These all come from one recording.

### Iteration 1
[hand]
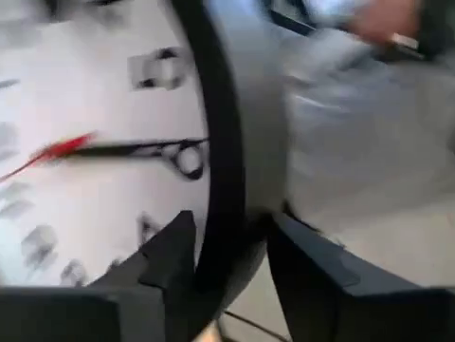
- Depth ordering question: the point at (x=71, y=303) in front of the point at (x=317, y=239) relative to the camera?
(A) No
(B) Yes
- (B)
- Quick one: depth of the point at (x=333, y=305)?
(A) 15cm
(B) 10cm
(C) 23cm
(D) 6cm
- (D)
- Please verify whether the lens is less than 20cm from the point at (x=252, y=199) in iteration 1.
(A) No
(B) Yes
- (B)

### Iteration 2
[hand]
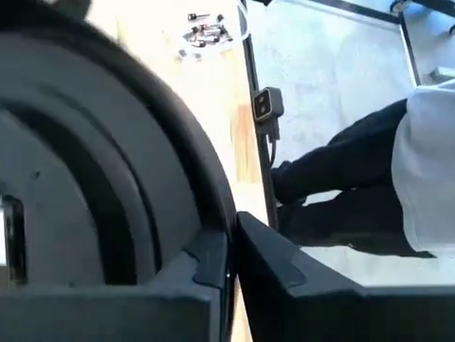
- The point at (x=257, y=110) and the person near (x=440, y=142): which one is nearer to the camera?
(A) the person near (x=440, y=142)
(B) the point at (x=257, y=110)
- (B)
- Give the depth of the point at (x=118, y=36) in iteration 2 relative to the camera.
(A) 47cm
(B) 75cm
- (A)
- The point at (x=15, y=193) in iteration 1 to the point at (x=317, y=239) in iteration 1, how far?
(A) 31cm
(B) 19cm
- (B)
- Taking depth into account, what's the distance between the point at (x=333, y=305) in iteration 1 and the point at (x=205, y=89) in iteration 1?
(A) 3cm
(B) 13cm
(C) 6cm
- (C)
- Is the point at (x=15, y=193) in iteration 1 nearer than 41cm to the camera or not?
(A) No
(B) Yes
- (B)
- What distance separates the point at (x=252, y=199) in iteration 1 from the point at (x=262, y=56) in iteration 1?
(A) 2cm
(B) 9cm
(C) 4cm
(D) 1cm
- (C)
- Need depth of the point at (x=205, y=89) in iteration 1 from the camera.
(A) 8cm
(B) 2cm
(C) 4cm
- (A)
